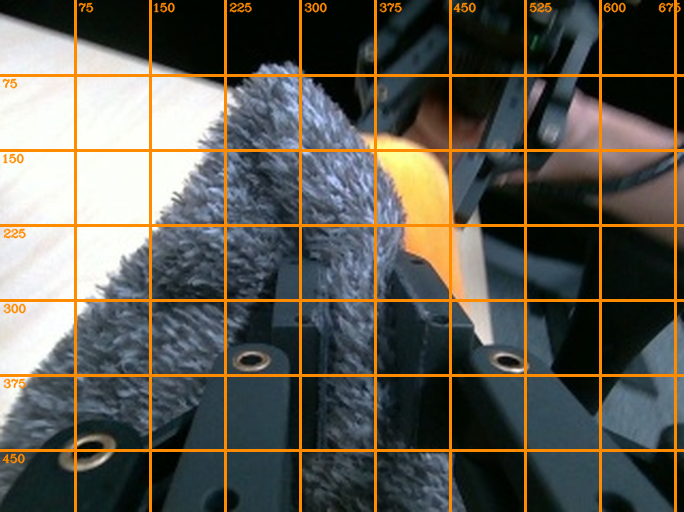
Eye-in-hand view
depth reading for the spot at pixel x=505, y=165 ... 17.6 centimetres
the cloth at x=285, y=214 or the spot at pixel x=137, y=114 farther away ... the spot at pixel x=137, y=114
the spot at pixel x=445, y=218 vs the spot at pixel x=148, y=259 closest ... the spot at pixel x=148, y=259
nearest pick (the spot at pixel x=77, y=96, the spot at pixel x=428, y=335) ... the spot at pixel x=428, y=335
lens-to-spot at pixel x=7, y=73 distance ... 41.0 centimetres
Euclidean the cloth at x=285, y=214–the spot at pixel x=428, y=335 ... 3.8 centimetres
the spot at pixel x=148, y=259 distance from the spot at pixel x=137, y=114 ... 38.4 centimetres
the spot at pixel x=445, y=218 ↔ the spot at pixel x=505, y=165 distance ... 4.8 centimetres
